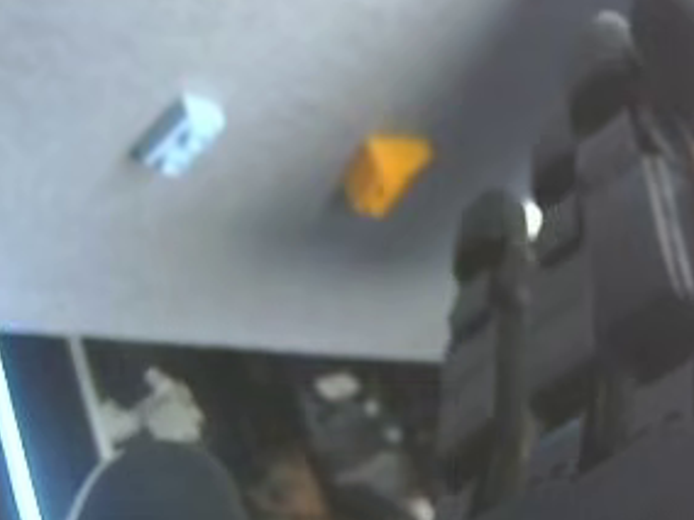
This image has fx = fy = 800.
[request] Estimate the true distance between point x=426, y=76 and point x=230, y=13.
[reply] The direct distance between point x=426, y=76 and point x=230, y=13 works out to 9.3 cm.
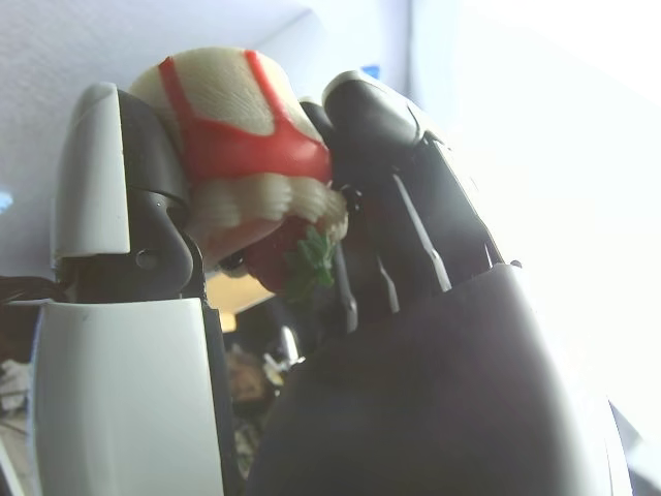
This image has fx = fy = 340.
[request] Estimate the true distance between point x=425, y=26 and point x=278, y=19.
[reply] The direct distance between point x=425, y=26 and point x=278, y=19 works out to 17.6 cm.
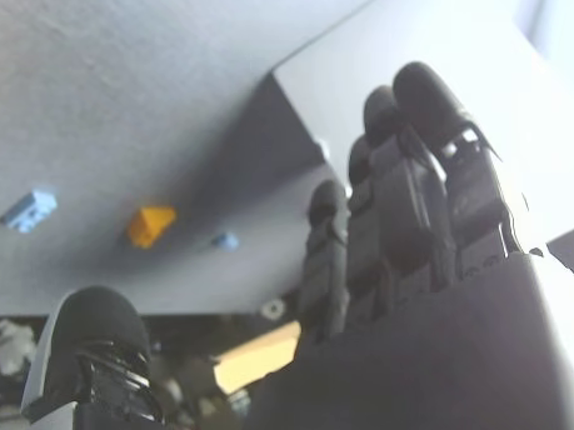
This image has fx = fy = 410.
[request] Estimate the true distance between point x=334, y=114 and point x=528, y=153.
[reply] The direct distance between point x=334, y=114 and point x=528, y=153 works out to 12.2 cm.
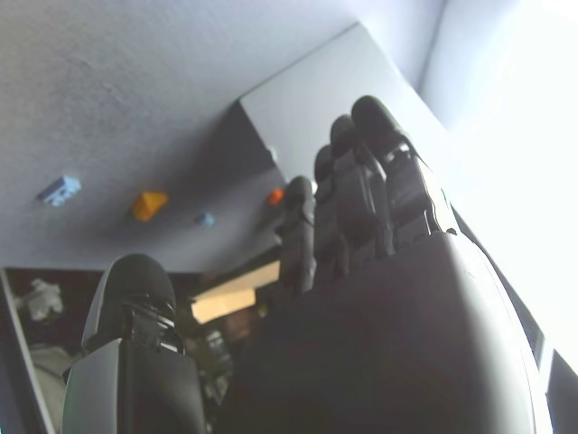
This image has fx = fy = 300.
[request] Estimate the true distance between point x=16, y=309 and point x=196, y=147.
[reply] The direct distance between point x=16, y=309 and point x=196, y=147 works out to 53.5 cm.
